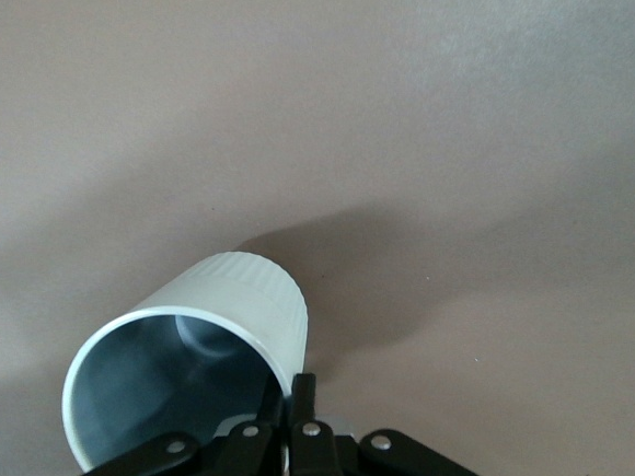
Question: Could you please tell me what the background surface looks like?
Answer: A plain, smooth greyish-beige surface

Question: I'm trying to tell which is farther from the camera, the surface at column 544, row 190 or the cup wall at pixel column 246, row 305. Tell me briefly.
Answer: Looks like the surface at column 544, row 190.

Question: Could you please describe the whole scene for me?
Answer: A pale, round cup with a ridged base end sits in the lower left, with its open end facing the camera. Black gripper fingers with metal screws reach in from the bottom edge, overlapping the cup's rim. The rest of the view is a plain greyish-beige surface with soft shadows.

Question: How long would a straight line from the surface at column 247, row 152 to the cup wall at pixel column 246, row 305 be in m? Tell me briefly.
Answer: That's roughly 0.11 m.

Question: Report the depth value at the surface at column 494, row 247. I need it in m. Tell me briefly.
Answer: The surface at column 494, row 247 sits about 0.23 m away.

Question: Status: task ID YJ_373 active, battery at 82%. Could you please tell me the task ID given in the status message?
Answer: YJ_373

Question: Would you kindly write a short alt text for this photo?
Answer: A white cup lies tilted beside a black gripper on a plain surface.

